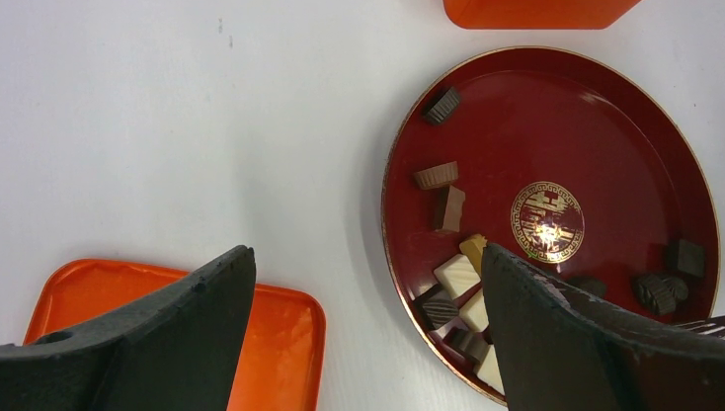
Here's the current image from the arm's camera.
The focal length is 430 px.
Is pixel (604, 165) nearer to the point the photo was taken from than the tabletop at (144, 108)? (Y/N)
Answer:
N
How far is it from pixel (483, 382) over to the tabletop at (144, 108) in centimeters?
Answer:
32.0
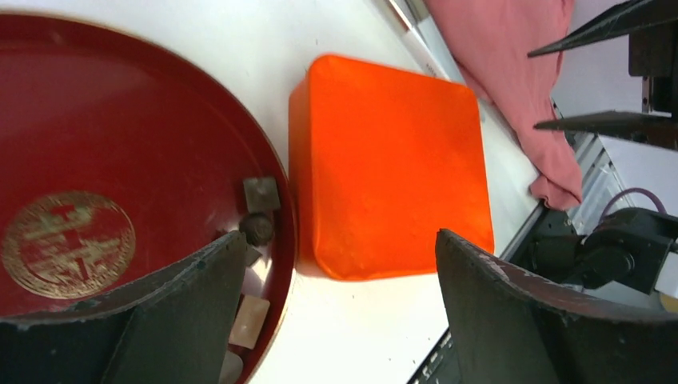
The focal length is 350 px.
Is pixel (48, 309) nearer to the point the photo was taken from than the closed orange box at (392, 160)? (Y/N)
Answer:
Y
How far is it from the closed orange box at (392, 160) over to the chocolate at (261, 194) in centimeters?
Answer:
11.4
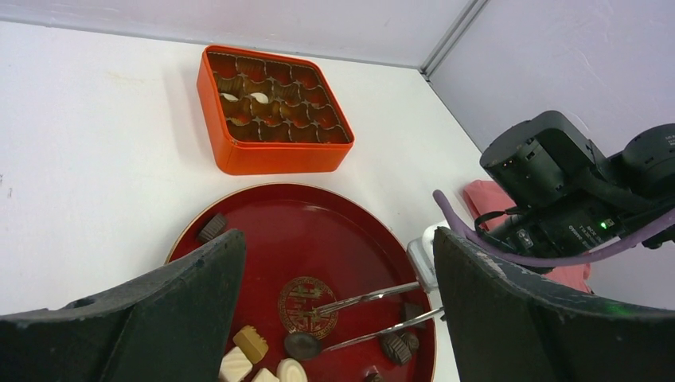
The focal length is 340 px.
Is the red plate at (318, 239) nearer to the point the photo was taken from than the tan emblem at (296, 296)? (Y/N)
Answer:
N
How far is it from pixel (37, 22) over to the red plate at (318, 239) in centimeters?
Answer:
46.4
